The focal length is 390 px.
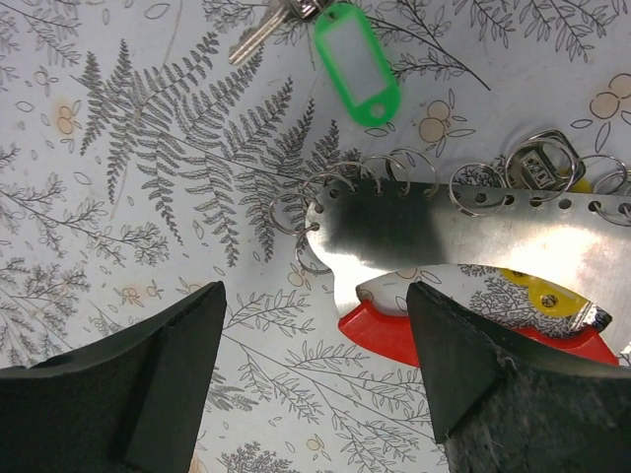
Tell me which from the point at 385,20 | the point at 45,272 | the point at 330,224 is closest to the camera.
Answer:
the point at 385,20

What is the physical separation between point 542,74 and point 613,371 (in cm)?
11.7

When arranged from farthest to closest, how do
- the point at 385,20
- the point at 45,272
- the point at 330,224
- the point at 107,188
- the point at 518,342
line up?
the point at 45,272
the point at 107,188
the point at 330,224
the point at 385,20
the point at 518,342

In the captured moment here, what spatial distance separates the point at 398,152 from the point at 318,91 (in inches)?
1.65

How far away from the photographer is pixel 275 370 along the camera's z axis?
206mm

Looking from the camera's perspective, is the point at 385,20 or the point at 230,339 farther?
the point at 230,339

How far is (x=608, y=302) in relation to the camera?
152 millimetres

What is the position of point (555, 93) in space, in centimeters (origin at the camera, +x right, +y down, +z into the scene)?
(8.8, -5.5, 14.1)

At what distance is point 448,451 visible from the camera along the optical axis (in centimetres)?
10.6

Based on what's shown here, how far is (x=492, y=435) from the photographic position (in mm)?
79

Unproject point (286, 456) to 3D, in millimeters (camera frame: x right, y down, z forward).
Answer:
(-19, 125, 221)

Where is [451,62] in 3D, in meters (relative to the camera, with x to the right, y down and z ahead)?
(0.050, -0.068, 0.146)

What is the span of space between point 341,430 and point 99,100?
0.208m

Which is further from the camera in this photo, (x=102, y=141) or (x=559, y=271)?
(x=102, y=141)

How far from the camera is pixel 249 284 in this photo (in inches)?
7.64

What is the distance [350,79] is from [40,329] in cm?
23.7

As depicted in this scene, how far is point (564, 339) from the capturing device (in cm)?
16.5

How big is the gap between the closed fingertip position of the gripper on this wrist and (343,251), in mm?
32

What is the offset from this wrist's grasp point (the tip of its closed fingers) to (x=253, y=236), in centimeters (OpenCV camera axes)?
(-3.1, -2.0, 3.7)

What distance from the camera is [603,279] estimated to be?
0.492 ft

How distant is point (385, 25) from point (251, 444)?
22.7 centimetres

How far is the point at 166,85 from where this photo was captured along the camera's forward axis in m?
0.174

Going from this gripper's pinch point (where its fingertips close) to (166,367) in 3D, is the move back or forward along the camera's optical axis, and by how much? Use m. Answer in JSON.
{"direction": "back", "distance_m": 0.056}

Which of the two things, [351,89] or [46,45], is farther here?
[46,45]

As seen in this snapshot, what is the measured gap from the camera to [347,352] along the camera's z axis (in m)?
0.192

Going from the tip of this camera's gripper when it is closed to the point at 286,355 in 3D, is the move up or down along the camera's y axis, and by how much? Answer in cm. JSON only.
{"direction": "down", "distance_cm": 4.1}

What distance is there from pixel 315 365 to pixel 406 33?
0.157m
